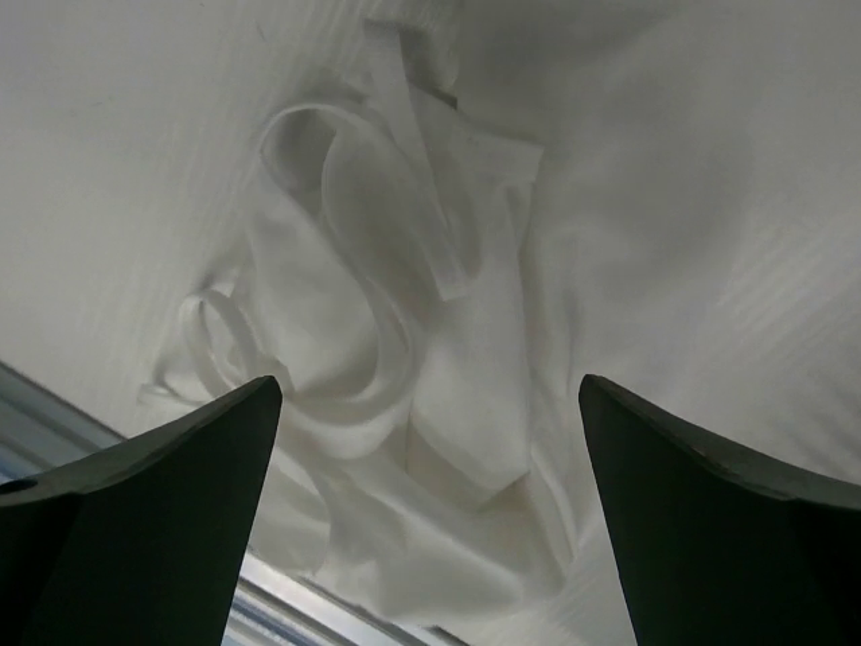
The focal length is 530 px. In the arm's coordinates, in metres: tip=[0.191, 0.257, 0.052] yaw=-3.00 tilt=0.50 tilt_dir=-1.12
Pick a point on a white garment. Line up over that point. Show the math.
White garment: pixel (417, 498)
Spot straight below the gripper: (448, 332)
Error right in the picture ≈ -0.005 m
Error up in the picture ≈ -0.046 m
Picture right, in the arm's axes = (cos(yaw), sin(yaw)) = (cos(-3.00), sin(-3.00)) = (-0.990, -0.141)
Picture up, in the arm's axes = (-sin(yaw), cos(yaw)) = (0.141, -0.990)
Move = error right · picture right + error up · picture up = -0.005 · (-0.990, -0.141) + (-0.046) · (0.141, -0.990) = (-0.002, 0.046) m
Goal = tip + move = (0.191, 0.257) + (-0.002, 0.046) = (0.189, 0.303) m
Distance to move = √((-0.002)² + 0.046²) = 0.046 m
Lined up to begin with (within 0.02 m)? 0.046 ≥ 0.02, so no
